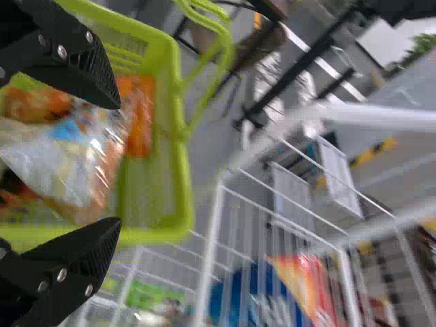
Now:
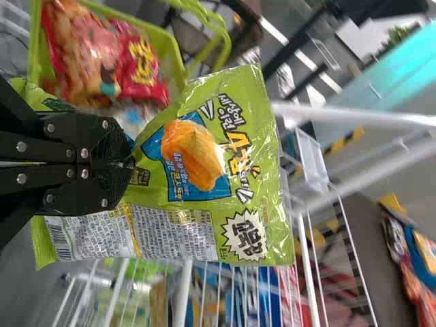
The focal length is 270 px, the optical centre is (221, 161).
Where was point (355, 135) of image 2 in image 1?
[386, 146]
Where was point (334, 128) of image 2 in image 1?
[361, 138]
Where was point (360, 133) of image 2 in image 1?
[390, 144]
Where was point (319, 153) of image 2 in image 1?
[344, 165]
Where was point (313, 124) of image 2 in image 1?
[337, 134]
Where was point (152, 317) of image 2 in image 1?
out of view
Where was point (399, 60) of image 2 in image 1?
out of view
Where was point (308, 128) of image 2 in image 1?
[331, 138]
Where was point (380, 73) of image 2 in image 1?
[413, 80]
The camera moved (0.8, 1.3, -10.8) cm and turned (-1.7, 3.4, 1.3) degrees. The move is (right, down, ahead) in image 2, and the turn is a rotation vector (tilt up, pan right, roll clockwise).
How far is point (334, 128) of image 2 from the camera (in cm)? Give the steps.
Same point in image 1: (361, 138)
Lens distortion: small
Without the rotation = (361, 138) rotated by (1.7, -3.4, -1.3) degrees = (341, 128)
Disparity in x = 341 - 334 = 7 px, too small to triangulate
Depth: about 219.4 cm
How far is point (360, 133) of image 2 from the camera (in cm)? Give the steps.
Same point in image 1: (390, 144)
Lens distortion: small
Without the rotation = (390, 144) rotated by (1.7, -3.4, -1.3) degrees = (368, 133)
Disparity in x = 368 - 360 = 8 px, too small to triangulate
Depth: about 194.6 cm
